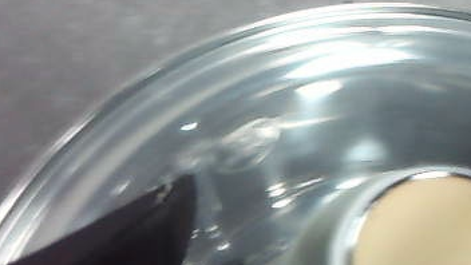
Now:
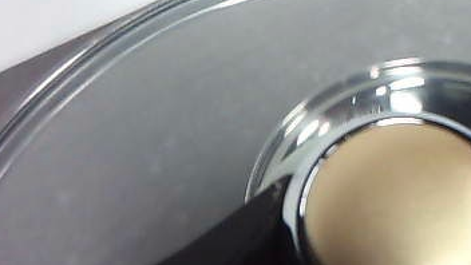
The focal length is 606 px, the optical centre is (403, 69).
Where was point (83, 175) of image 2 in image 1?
out of view
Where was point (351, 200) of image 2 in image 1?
moved
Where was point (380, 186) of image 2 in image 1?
moved
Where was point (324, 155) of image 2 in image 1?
moved
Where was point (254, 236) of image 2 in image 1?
on the gripper
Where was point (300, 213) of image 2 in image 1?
moved
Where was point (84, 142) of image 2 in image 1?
out of view
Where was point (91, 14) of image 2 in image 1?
out of view
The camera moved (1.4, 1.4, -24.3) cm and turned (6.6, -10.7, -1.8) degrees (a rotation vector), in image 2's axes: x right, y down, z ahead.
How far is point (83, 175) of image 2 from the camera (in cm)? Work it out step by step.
Same point in image 1: out of view, so can't triangulate
Estimated depth ~ 17.6 cm
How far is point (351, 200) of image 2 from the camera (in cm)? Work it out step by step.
Same point in image 1: it moved, so can't triangulate
Estimated depth ~ 10.9 cm
